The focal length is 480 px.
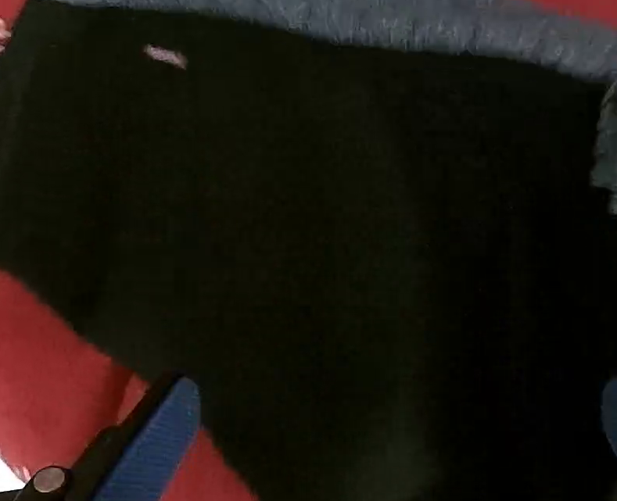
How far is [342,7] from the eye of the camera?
0.583 ft

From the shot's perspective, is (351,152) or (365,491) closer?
(365,491)

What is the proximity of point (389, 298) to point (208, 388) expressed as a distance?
7.4cm

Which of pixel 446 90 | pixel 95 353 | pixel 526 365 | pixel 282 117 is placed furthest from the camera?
pixel 95 353

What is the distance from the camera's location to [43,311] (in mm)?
244

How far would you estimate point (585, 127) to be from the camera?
0.438 ft

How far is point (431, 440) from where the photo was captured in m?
0.132

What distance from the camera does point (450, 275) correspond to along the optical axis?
143 mm

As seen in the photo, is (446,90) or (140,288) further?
(140,288)

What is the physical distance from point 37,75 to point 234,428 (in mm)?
220

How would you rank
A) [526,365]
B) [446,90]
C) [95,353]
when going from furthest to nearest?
[95,353]
[446,90]
[526,365]

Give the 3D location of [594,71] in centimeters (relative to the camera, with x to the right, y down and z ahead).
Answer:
(9.3, -6.0, 13.1)

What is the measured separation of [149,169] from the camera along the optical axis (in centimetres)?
20.3

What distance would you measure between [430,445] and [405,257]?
0.194 ft

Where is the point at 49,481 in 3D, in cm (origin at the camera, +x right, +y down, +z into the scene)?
(-5.1, 4.3, 7.5)

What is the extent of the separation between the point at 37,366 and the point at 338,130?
0.712 ft

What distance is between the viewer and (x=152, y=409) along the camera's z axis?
9.9cm

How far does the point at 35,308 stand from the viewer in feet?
0.807

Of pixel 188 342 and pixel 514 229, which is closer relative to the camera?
pixel 514 229

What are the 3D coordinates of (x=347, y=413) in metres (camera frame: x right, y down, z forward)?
(0.011, 0.050, 0.141)

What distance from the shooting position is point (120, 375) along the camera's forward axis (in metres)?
0.231

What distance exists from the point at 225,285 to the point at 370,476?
0.275 feet

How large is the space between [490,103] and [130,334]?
16.4cm
